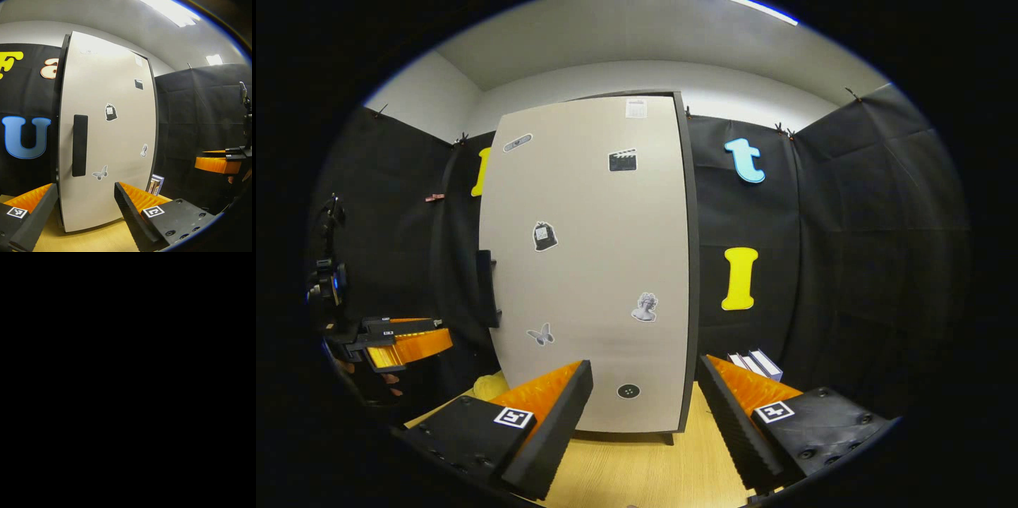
(1) Identify whichever of the spot at pixel column 31, row 156 and the spot at pixel column 162, row 167 lies farther from the camera.
Solution: spot at pixel column 162, row 167
(2) If I'm looking through this camera, how far away is the spot at pixel column 49, row 49 in centimeters? Leave out the unit.
Solution: 61.4
(3) How far away from the viewer does the spot at pixel column 45, row 96 sit in centimeters? Leave out the unit.
Solution: 60.2
